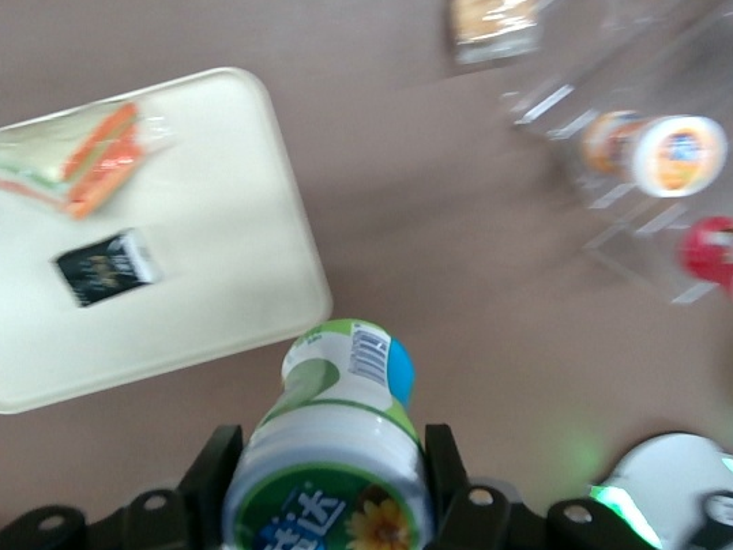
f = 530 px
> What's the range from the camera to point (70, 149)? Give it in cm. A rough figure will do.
44
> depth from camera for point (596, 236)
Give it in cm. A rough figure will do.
55
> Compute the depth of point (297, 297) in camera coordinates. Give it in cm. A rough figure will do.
54
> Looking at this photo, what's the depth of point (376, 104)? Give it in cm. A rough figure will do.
48
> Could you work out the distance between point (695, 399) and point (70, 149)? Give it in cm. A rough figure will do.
73
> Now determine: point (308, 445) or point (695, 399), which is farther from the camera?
point (695, 399)
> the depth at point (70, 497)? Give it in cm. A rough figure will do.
60
